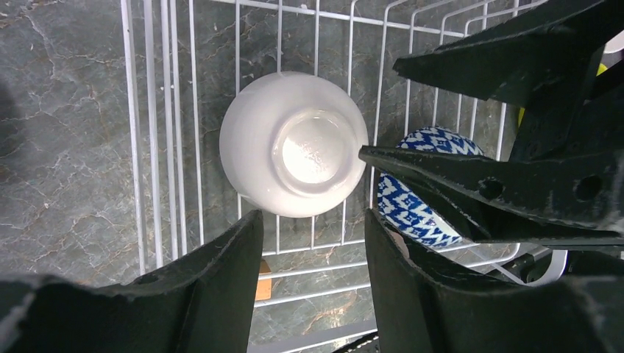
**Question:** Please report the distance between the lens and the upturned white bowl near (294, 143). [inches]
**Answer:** About 7.6 in.

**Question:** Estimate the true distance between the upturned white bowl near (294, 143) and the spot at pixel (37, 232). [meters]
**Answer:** 0.197 m or so.

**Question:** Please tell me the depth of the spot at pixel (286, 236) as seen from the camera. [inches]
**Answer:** It's 11.5 in away.

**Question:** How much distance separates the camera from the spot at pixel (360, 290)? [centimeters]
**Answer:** About 33.2 cm from the camera.

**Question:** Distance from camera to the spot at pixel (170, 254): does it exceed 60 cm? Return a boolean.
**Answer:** False

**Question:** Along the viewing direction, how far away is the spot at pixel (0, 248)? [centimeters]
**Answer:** The spot at pixel (0, 248) sits about 21.8 cm away.

